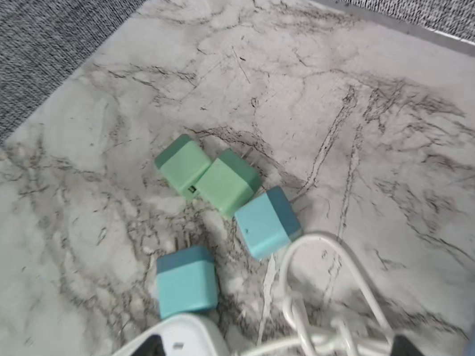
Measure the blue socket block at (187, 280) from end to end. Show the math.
Actual size ≈ 4.6 cm
Edge pixels: (157, 285), (215, 276)
Size in pixels = √((215 − 157)² + (285 − 276)²) = 59 px
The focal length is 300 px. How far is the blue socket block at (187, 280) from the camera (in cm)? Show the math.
Distance = focal length × actual size ÷ size in pixels = 300 × 4.6 ÷ 59 = 23.4 cm
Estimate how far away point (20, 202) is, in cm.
33.3
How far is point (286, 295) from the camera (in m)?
0.22
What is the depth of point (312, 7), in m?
0.38
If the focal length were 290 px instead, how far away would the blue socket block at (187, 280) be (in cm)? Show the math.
Distance = focal length × actual size ÷ size in pixels = 290 × 4.6 ÷ 59 = 22.6 cm
